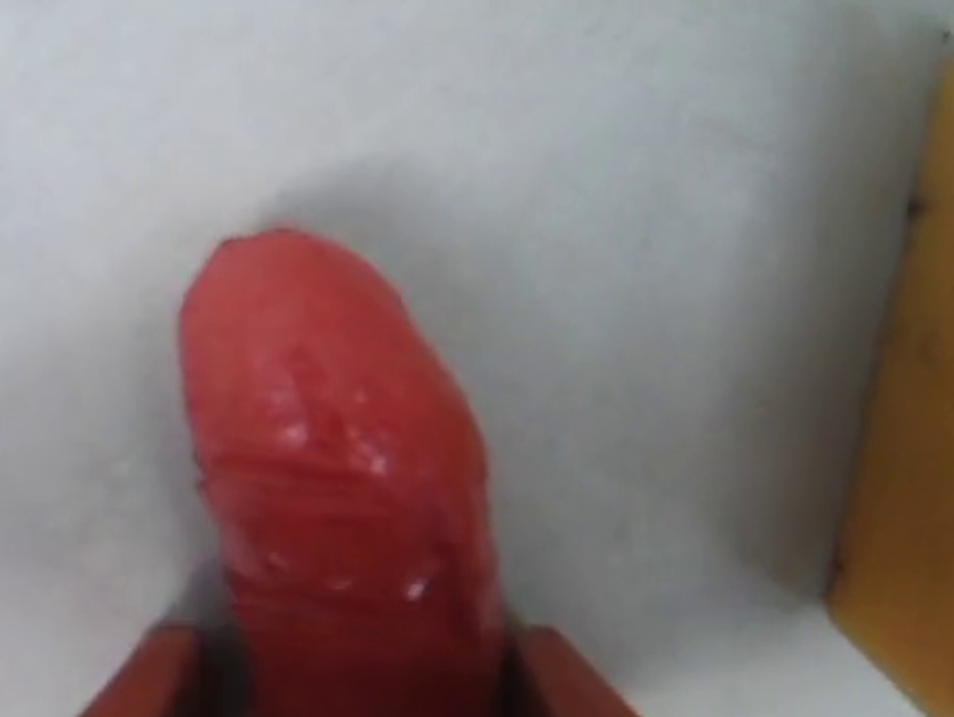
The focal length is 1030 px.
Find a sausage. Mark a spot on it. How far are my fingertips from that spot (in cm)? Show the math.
Where the fingertips would meet: at (353, 712), depth ~ 12.0 cm
Sausage: at (330, 505), depth ~ 9.2 cm
Ahead = object depth - fingertip depth = 9.2 - 12.0 = -2.8 cm
Right of the fingertips ~ -0.2 cm
Down from the fingertips ~ -2.6 cm
Total distance = sqrt(ahead**2 + right**2 + down**2) = sqrt((-2.8)**2 + (-0.2)**2 + (-2.6)**2) = 3.8 cm
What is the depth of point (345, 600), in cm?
9.5
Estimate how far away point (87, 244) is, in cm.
9.9
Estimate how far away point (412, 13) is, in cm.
9.5
